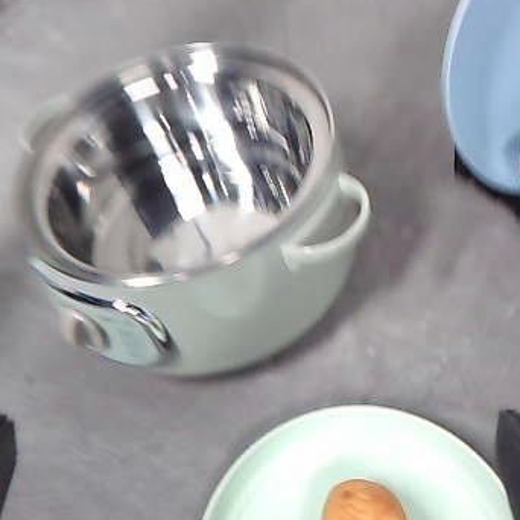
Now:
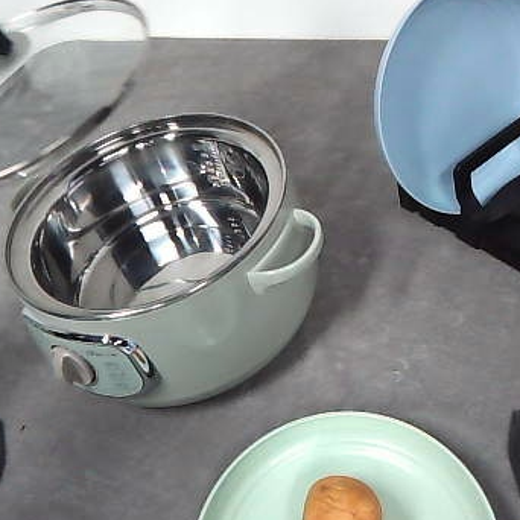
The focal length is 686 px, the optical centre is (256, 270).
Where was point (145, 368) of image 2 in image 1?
[162, 339]
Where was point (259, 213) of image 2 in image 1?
[298, 171]
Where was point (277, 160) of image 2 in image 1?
[325, 114]
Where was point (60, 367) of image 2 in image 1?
[70, 327]
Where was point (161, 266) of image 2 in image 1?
[185, 218]
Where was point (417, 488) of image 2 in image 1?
[446, 500]
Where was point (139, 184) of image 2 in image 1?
[164, 121]
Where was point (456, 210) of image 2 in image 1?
[519, 187]
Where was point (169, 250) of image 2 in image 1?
[194, 197]
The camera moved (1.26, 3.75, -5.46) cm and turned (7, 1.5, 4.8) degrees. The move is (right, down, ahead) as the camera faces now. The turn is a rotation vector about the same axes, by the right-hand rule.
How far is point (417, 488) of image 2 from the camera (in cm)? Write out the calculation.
Match in image 1: (446, 500)
Lens distortion: small
With the camera's turn undone = (446, 500) rotated by (-7, -1.5, -4.8) degrees = (458, 578)
Parallax in y = 578 - 488 = 90 px
Pixels from centre = 578 - 270 = 308 px
Depth = (focal length * move down - pixels from centre * move ahead) / parallax = (686 * 3.75 - 308 * (-5.46)) / 90 = (2572.5 - (-1681.68)) / 90 = 4254.18 / 90 = 47.3 cm
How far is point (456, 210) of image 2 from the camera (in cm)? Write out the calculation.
Match in image 1: (519, 187)
Lens distortion: small
With the camera's turn undone = (519, 187) rotated by (-7, -1.5, -4.8) degrees = (492, 251)
Parallax in y = 251 - 210 = 41 px
Pixels from centre = 251 - 270 = -19 px
Depth = (focal length * move down - pixels from centre * move ahead) / parallax = (686 * 3.75 - (-19) * (-5.46)) / 41 = (2572.5 - 103.74) / 41 = 2468.76 / 41 = 60.2 cm
